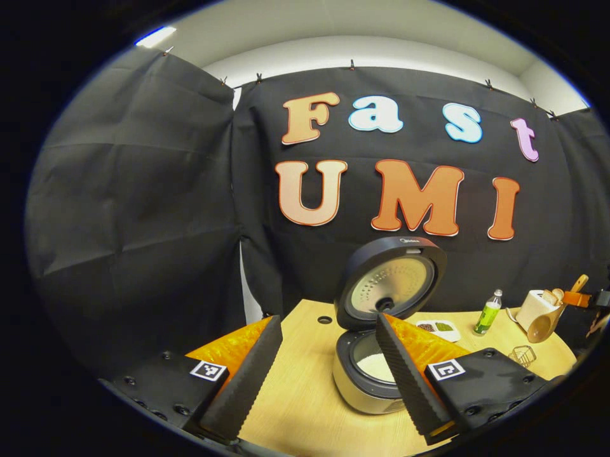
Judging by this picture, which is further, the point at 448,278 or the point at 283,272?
the point at 283,272

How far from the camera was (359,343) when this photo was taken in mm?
337

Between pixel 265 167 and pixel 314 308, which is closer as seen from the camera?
pixel 314 308

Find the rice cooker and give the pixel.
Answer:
(363, 381)

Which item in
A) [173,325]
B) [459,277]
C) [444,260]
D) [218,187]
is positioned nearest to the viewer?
[444,260]

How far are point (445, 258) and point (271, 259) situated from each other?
0.90m

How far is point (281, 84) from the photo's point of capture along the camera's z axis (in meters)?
0.84

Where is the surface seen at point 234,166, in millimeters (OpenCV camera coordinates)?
(-372, -364, 973)

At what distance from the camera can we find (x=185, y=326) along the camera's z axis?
2.093 ft

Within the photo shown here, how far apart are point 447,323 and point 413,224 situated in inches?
18.25

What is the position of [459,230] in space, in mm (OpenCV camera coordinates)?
(600, 8, 625)

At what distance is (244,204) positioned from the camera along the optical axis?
1.00 meters

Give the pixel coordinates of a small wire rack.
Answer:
(521, 355)

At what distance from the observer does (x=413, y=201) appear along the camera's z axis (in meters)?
0.67

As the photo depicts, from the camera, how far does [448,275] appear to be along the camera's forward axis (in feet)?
2.16

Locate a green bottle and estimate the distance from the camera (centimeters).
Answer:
(488, 312), 39.7 centimeters

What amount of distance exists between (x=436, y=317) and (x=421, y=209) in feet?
1.65

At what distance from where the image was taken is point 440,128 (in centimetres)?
60.1

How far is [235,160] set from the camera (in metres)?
0.97

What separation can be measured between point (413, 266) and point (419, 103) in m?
0.81

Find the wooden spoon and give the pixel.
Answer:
[540,327]
